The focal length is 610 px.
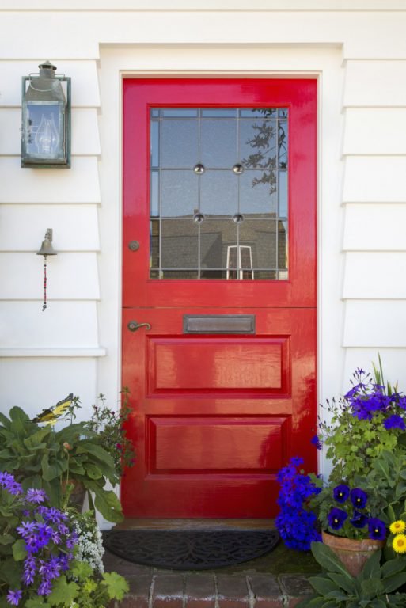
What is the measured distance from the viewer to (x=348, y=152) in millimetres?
3166

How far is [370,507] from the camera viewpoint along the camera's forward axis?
2441 millimetres

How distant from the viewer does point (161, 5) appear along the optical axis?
10.4ft

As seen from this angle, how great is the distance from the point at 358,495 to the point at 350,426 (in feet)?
1.59

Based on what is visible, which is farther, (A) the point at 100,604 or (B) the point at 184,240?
(B) the point at 184,240

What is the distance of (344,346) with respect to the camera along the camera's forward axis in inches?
125

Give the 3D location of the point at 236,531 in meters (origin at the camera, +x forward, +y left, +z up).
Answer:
(3.15, -0.17, -1.17)

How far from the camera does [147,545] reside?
2.94m

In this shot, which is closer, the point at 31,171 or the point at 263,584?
the point at 263,584

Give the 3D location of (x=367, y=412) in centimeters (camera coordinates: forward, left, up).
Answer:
(273, -74, -48)

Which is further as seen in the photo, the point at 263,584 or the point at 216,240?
the point at 216,240

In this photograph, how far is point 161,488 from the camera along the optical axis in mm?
3279

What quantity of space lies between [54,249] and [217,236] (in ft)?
2.85

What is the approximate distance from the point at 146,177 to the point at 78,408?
50.2 inches

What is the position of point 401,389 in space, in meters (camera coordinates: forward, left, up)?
(3.19, -1.04, -0.45)

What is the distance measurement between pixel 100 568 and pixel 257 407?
1.19 m

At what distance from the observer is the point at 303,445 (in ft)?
10.8

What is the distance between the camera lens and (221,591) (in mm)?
2496

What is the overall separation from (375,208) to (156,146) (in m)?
1.22

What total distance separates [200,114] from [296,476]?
6.45 feet

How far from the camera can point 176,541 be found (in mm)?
2980
